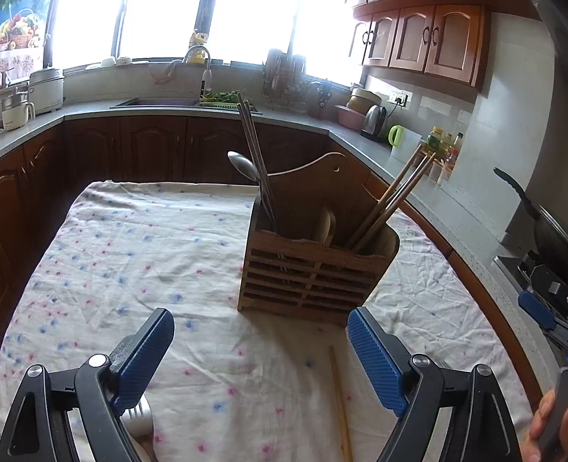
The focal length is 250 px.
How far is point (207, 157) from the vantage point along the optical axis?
46.93 inches

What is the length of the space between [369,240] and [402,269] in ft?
0.72

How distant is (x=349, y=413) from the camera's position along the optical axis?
0.663 feet

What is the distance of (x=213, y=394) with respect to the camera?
0.19m

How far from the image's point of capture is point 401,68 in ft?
3.28

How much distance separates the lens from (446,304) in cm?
38.0

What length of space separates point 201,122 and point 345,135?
73.0cm

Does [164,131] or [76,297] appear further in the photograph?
[164,131]

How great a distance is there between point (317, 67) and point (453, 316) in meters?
1.92

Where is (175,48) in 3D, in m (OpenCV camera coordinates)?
(-0.748, -1.358, 1.347)

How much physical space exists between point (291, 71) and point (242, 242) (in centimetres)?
139.6

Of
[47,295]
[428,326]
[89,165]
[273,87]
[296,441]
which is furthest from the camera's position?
[273,87]

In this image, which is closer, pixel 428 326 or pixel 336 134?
pixel 428 326

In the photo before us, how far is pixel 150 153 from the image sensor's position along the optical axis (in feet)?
3.59

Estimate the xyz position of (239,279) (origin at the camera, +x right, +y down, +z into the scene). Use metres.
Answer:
(-0.059, 0.064, 0.325)

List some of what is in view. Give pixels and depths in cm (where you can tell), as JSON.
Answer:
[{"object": "cloth-covered table", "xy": [129, 252], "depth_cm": 30.7}, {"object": "spoon", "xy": [244, 167], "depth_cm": 22.0}, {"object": "wooden utensil holder", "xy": [311, 268], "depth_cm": 24.4}, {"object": "U-shaped counter", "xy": [88, 112], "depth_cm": 86.4}, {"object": "black handle", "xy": [517, 187]}]

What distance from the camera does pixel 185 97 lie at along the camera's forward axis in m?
1.42

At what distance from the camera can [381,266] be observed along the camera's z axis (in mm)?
241
